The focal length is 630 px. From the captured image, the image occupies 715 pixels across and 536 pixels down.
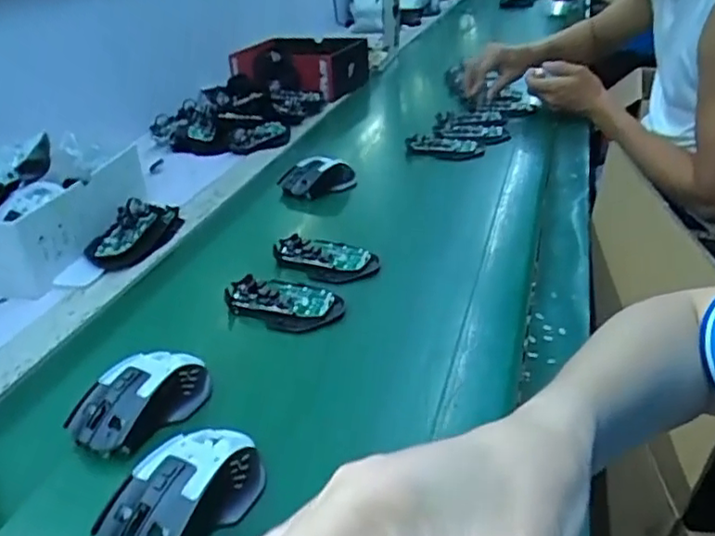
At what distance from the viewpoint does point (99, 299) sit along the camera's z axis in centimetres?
63.4

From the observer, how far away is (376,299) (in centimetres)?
60.9

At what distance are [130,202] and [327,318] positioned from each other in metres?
0.331

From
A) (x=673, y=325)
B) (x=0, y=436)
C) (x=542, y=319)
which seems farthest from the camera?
(x=542, y=319)

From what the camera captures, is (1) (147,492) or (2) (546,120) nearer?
(1) (147,492)

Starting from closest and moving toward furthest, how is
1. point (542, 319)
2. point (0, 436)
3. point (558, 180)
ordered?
point (0, 436)
point (542, 319)
point (558, 180)

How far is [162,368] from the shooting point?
473 mm

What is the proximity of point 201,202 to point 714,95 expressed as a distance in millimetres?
695

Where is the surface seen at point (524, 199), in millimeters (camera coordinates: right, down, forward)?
(203, -83, 779)

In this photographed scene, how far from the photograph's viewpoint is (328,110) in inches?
46.92

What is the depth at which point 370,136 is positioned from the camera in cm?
112.7

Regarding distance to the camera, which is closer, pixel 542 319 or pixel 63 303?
pixel 542 319

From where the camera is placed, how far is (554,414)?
222 millimetres

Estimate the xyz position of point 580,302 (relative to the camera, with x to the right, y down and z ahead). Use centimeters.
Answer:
(20.2, 3.1, 58.0)

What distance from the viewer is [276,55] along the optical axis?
52.18 inches

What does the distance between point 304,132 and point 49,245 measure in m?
0.552

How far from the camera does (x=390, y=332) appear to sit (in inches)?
22.16

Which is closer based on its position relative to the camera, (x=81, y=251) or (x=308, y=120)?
(x=81, y=251)

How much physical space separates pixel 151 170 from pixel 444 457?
2.827ft

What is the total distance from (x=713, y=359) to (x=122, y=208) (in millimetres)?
643

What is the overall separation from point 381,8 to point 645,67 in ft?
2.446

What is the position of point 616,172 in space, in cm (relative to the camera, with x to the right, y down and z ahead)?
(27.9, -10.4, 69.4)

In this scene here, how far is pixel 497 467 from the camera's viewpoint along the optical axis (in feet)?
0.620
